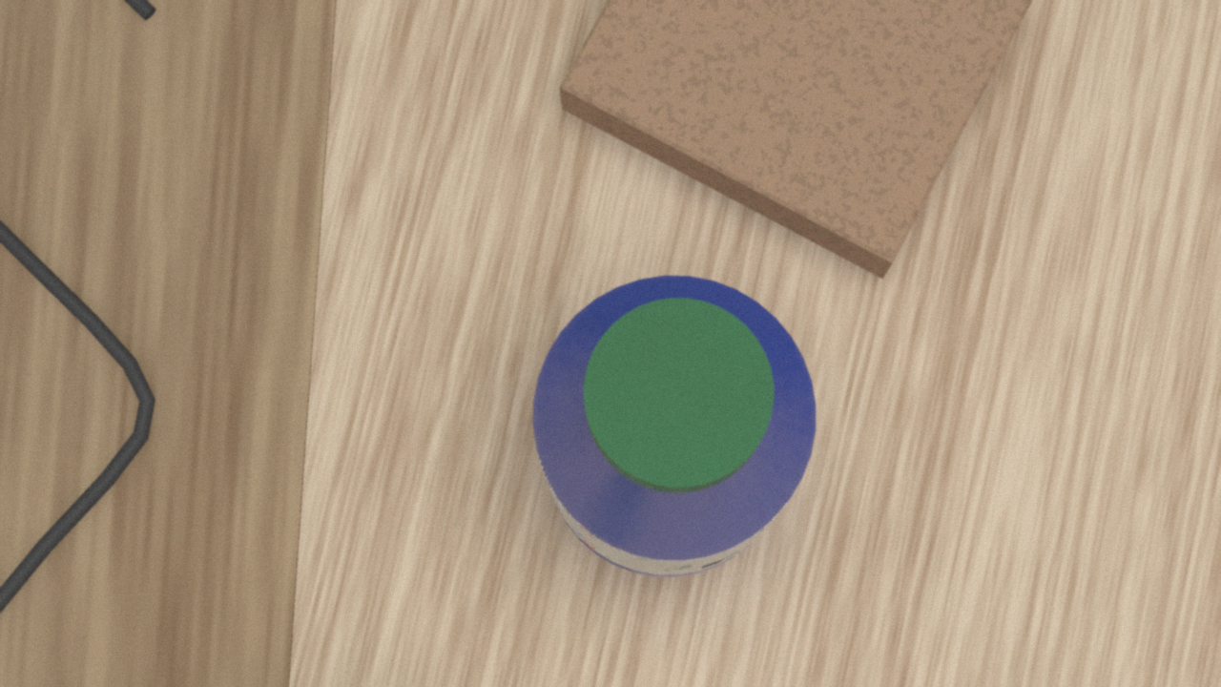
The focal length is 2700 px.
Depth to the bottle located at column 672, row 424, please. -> It's 424 millimeters away.
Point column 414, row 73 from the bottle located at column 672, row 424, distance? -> It's about 155 millimeters.
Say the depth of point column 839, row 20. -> The camera is 533 millimeters from point column 839, row 20.
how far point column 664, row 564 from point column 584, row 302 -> Close to 82 millimeters.
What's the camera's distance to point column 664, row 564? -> It's about 484 millimeters away.
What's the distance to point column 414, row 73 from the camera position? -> Approximately 555 millimeters.
